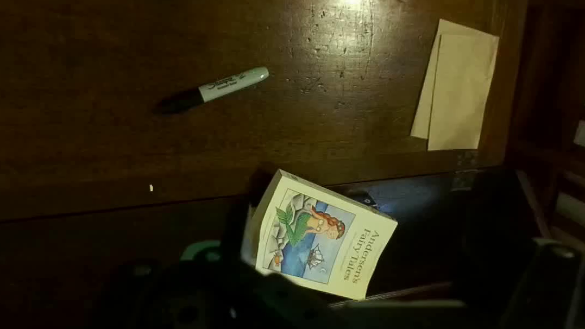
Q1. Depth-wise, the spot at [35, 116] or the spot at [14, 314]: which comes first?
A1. The nearer one is the spot at [35, 116].

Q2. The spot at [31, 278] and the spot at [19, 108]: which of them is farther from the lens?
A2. The spot at [31, 278] is more distant.

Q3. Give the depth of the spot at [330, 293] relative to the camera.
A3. About 55.7cm from the camera.

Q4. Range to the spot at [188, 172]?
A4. The spot at [188, 172] sits about 50.7cm away.

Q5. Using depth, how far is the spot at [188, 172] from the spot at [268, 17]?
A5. Somewhere around 21.4cm.

